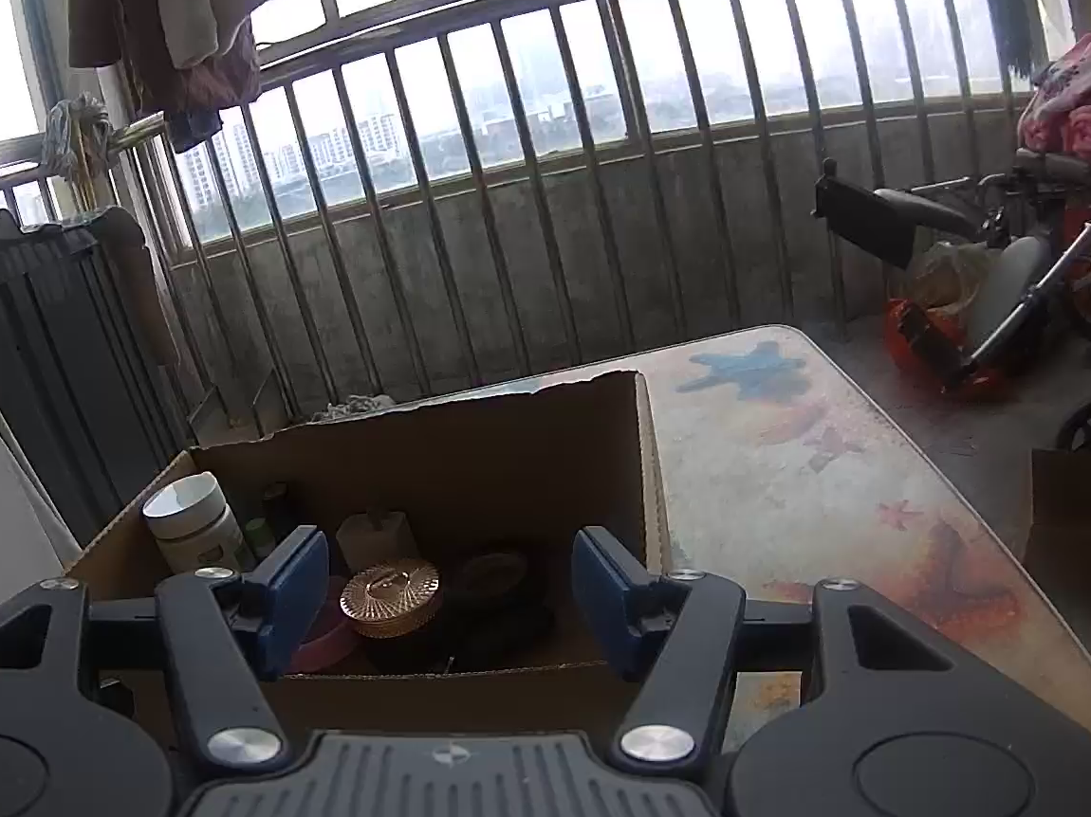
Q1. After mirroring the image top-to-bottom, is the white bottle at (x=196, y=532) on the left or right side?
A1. left

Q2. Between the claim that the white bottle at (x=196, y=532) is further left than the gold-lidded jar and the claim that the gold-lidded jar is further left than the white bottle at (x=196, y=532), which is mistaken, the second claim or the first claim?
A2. the second claim

